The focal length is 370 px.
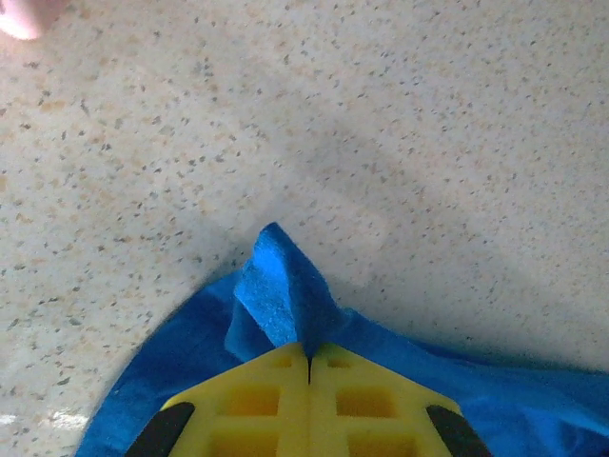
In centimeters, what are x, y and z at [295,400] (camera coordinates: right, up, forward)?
(-0.2, -3.0, 6.4)

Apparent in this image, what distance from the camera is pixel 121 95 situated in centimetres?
14.7

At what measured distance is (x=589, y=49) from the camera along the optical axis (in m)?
0.282

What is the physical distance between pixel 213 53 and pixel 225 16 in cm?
1.7

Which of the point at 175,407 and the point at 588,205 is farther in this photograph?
the point at 588,205

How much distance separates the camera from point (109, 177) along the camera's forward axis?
5.89 inches

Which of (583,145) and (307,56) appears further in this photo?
(583,145)

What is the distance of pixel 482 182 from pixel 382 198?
3.37 inches

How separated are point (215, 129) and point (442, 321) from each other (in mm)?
192

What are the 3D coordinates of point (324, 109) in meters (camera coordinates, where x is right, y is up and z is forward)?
(0.010, 0.060, 0.188)

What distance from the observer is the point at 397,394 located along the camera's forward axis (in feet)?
0.222

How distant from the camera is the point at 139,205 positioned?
6.15 inches

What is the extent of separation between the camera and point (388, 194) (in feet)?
0.704

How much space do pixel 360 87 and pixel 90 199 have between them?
14.0 cm

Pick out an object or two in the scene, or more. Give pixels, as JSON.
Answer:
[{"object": "blue cloth", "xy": [281, 286]}]

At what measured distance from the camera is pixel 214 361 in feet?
0.570

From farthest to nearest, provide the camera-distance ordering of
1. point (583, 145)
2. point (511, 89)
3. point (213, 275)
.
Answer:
1. point (583, 145)
2. point (511, 89)
3. point (213, 275)

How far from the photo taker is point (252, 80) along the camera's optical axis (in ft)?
0.558
